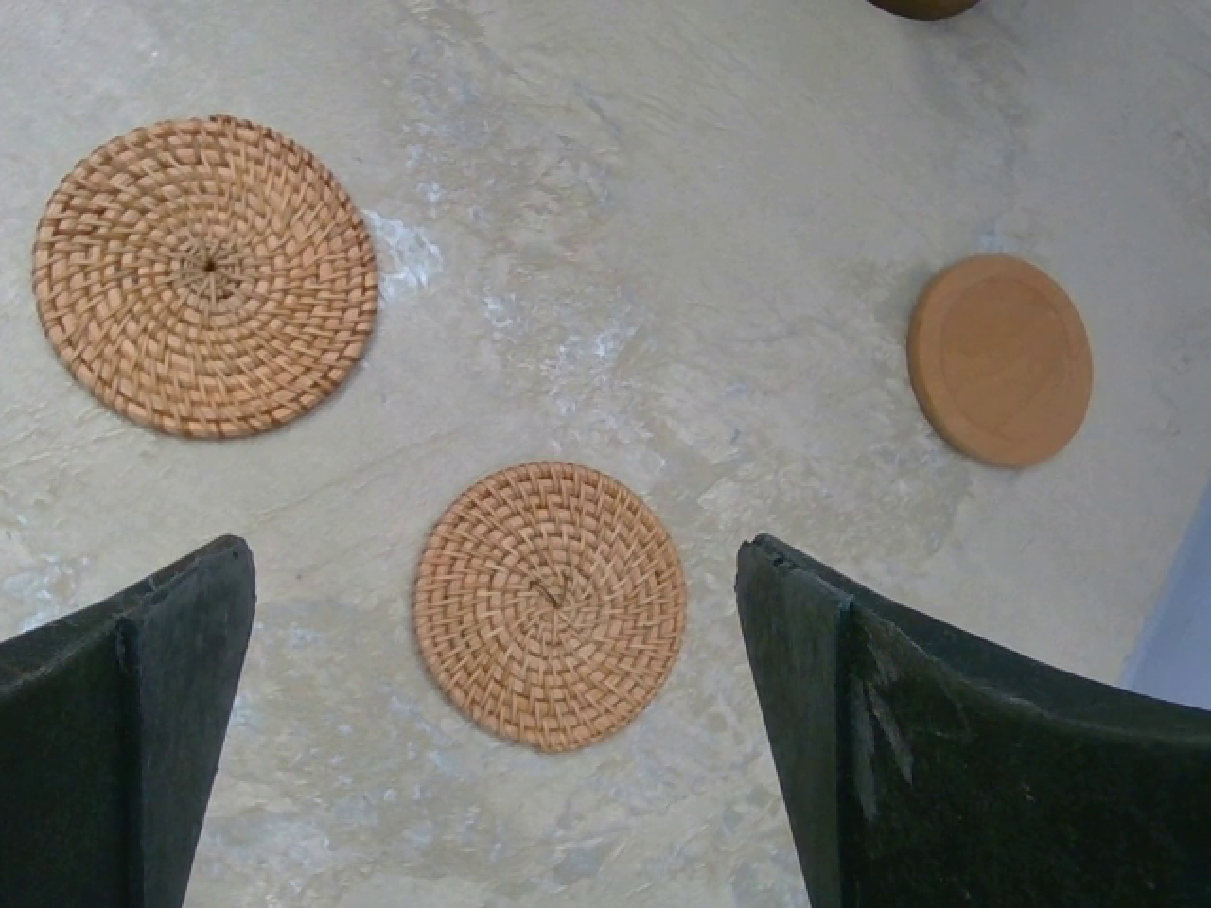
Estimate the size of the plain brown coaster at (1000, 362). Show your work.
Physical size ≈ 8.9 cm
Edges: (1000, 256), (1000, 466)
Apparent size = 466 − 256 = 210 px
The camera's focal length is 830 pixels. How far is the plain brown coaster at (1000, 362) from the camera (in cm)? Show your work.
Depth = focal length × physical size ÷ apparent size = 830 × 8.9 ÷ 210 = 35.2 cm
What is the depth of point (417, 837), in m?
0.272
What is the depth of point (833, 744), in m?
0.107
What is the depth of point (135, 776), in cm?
10.2
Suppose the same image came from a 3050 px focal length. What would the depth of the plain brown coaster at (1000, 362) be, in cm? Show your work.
Depth = focal length × physical size ÷ apparent size = 3050 × 8.9 ÷ 210 = 129.3 cm
